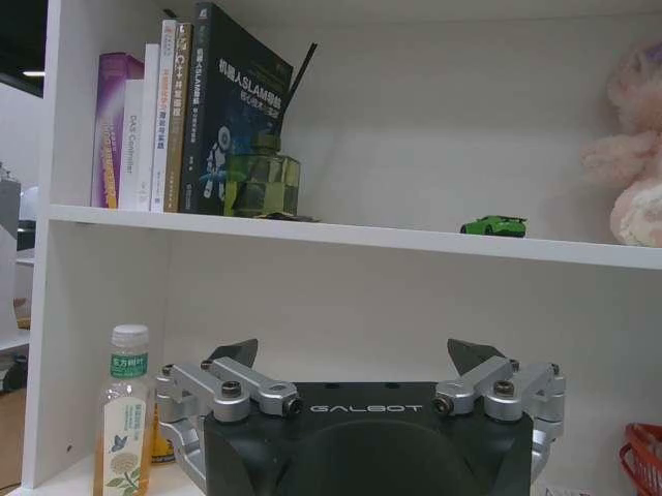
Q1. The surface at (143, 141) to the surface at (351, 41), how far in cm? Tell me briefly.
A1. As the crow flies, the surface at (143, 141) to the surface at (351, 41) is 35 centimetres.

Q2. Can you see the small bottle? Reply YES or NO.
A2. YES.

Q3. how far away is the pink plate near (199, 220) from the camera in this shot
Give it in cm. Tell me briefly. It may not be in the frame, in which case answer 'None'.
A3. None

